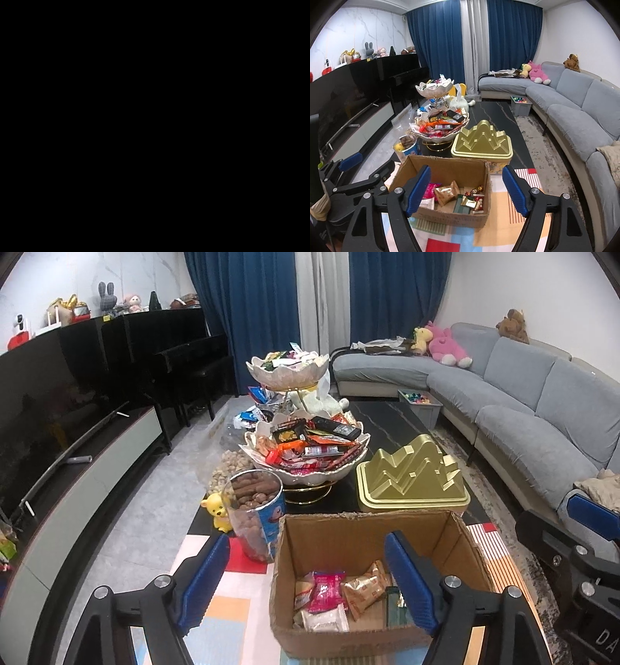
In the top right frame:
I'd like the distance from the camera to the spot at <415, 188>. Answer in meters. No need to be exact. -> Roughly 0.08 m from the viewpoint.
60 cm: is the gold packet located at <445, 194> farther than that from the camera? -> Nope.
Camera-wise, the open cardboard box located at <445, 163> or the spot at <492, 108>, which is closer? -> The open cardboard box located at <445, 163> is nearer the lens.
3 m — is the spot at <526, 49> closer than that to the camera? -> Yep.
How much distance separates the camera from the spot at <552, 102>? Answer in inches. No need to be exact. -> 40 in from the camera.
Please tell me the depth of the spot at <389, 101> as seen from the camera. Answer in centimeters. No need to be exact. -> It's about 144 cm away.
